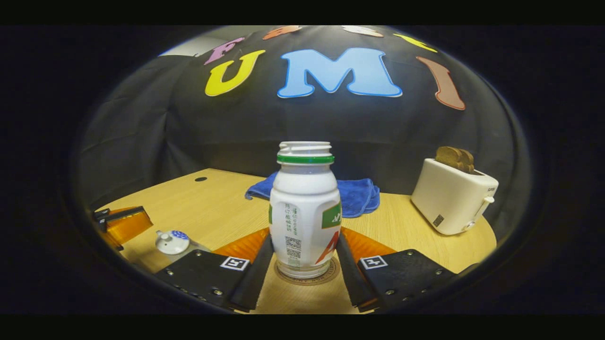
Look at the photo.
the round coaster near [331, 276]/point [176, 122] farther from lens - Point [176, 122].
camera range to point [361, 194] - 14.0 inches.
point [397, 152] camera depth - 13.7 inches.
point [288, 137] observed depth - 17.8 inches.
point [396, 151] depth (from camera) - 13.8 inches.
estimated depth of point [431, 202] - 9.1 inches.
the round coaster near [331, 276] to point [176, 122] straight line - 33.5 inches.
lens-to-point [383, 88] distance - 11.4 inches.
